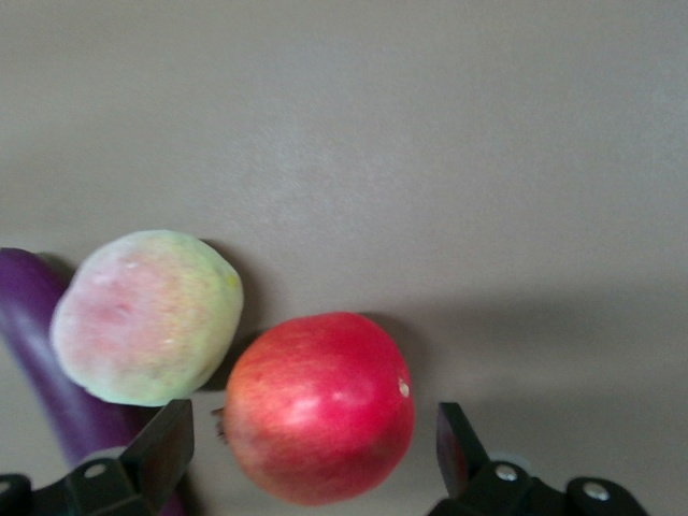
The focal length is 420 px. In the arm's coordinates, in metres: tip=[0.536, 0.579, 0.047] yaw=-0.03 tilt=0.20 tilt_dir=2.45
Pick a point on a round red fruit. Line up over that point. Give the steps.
Round red fruit: pixel (320, 406)
Where the gripper would land: (319, 411)
Gap right in the image: about 0.005 m
Gap up in the image: about 0.008 m
Image right, in the arm's axes = (cos(yaw), sin(yaw)) = (cos(-0.03), sin(-0.03)) = (1.000, -0.030)
Image up, in the arm's axes = (-sin(yaw), cos(yaw)) = (0.030, 1.000)
Move = gap right * image right + gap up * image up = 0.005 * (1.000, -0.030) + 0.008 * (0.030, 1.000) = (0.005, 0.008) m
Goal = tip + move = (0.536, 0.579) + (0.005, 0.008) = (0.541, 0.587) m
Length of the move = sqrt(0.005^2 + 0.008^2) = 0.009 m
Lined up before moving (within 0.02 m)? 0.009 < 0.02, so yes
